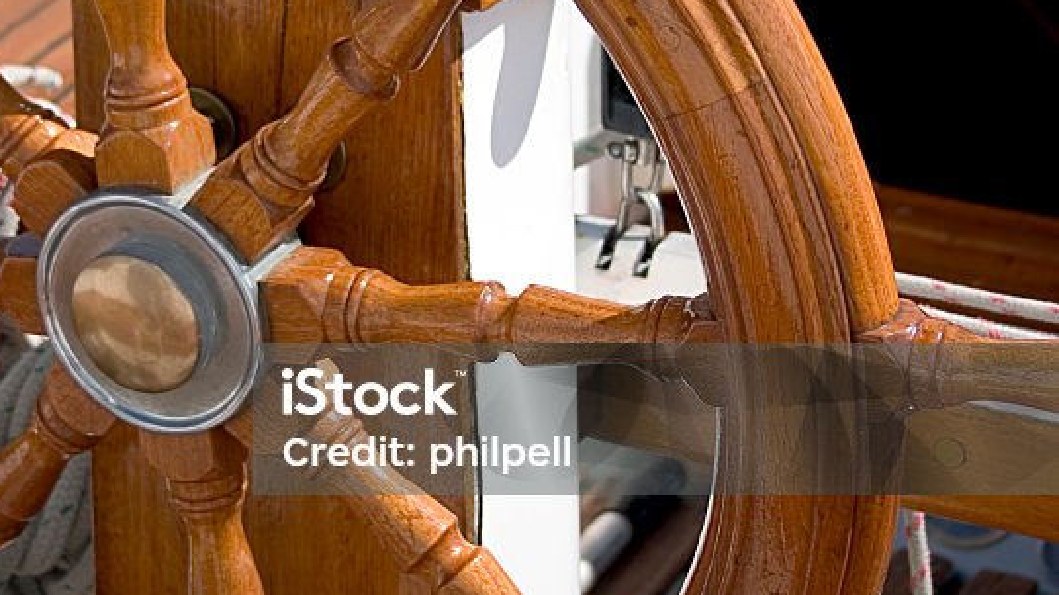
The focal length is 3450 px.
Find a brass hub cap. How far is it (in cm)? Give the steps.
Location: (149, 312)
Opposite edges: (73, 204), (228, 417)
Apparent size = sqrt((228 - 73)^2 + (417 - 204)^2) = 263 px
True size: about 13.7 cm
Depth = focal length * true size / apparent size = 3450 * 13.7 / 263 = 179.7 cm
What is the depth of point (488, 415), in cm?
200.8
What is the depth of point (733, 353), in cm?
168.2
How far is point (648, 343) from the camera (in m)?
1.724
